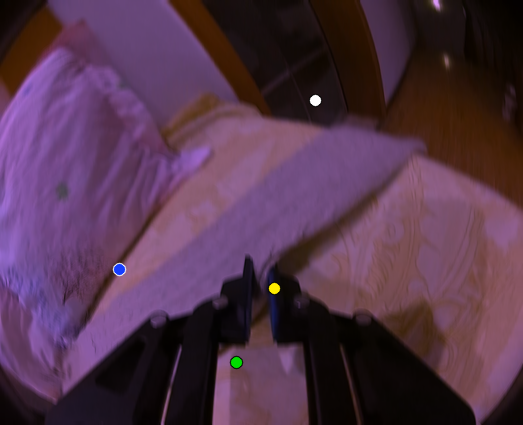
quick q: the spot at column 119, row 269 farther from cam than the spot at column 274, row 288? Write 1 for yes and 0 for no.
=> 1
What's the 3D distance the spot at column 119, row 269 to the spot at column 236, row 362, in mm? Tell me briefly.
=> ~217mm
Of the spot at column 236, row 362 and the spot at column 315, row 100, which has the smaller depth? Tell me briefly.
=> The spot at column 236, row 362 is in front.
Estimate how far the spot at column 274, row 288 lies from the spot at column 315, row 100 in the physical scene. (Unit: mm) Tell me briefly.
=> Roughly 1188mm in a straight line.
